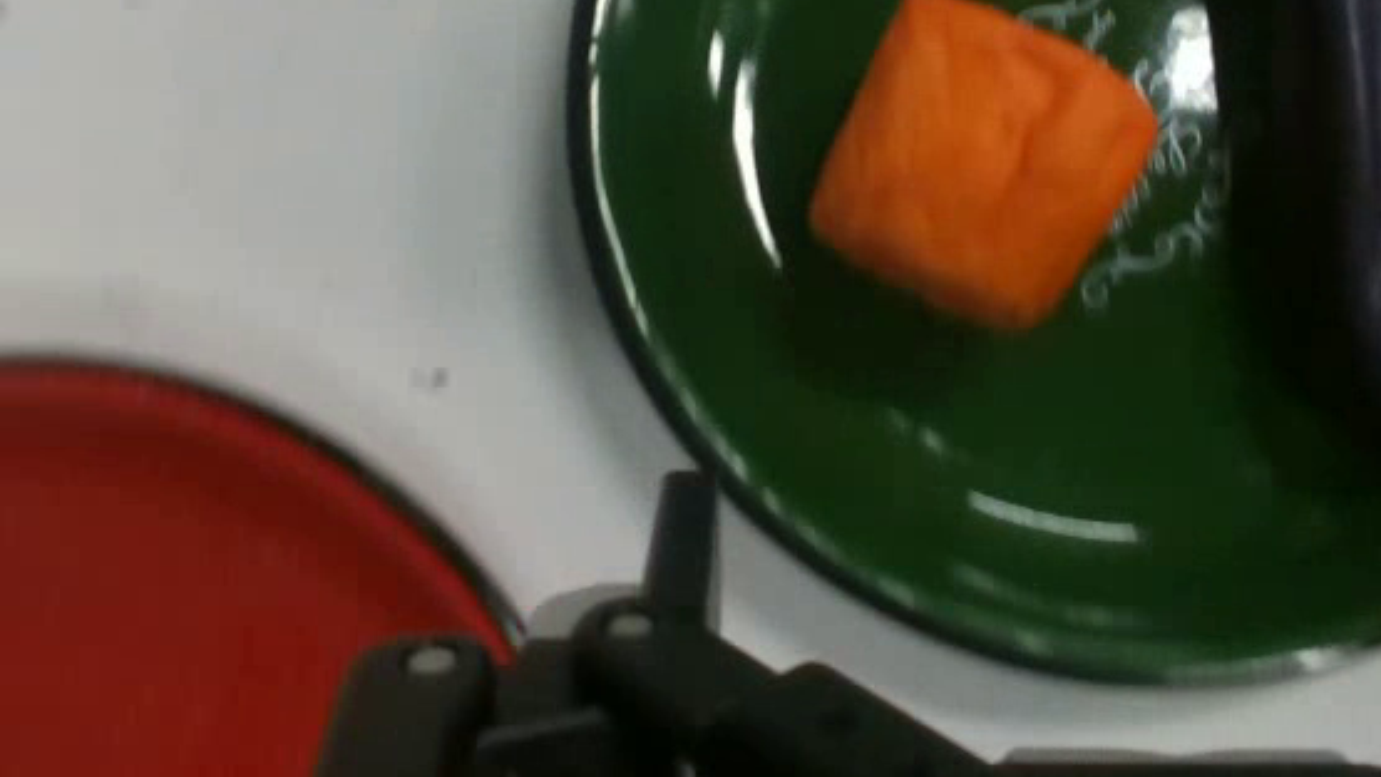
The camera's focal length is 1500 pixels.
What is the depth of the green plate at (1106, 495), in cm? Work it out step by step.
Actual size ≈ 14.3 cm
Edge pixels: (586, 229), (1263, 133)
Size in the image = √((1263 − 586)² + (229 − 133)²) = 684 px
Depth = focal length × actual size / size in the image = 1500 × 14.3 / 684 = 31.4 cm
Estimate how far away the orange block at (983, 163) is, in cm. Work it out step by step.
Actual size ≈ 5.2 cm
Edge pixels: (919, 292), (1049, 32)
Size in the image = √((1049 − 919)² + (292 − 32)²) = 291 px
Depth = focal length × actual size / size in the image = 1500 × 5.2 / 291 = 26.8 cm
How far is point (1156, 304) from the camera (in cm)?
31.3
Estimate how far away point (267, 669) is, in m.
0.31
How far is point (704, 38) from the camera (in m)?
0.31
